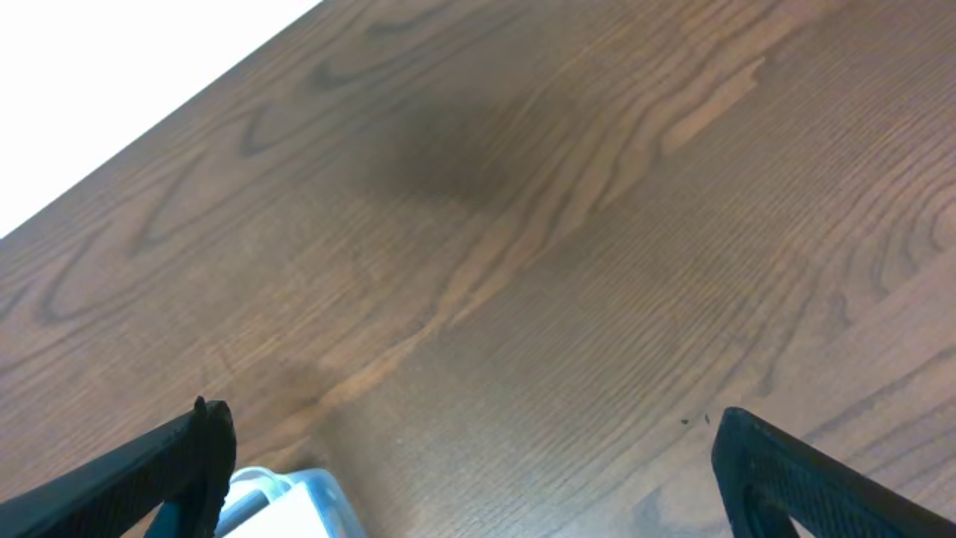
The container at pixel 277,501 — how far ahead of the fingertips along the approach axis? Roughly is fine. 7 inches
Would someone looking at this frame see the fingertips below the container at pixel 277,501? no
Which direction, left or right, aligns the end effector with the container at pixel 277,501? left
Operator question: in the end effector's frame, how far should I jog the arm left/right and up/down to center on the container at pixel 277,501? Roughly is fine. left by 6 inches; down by 9 inches
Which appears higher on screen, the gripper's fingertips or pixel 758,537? the gripper's fingertips
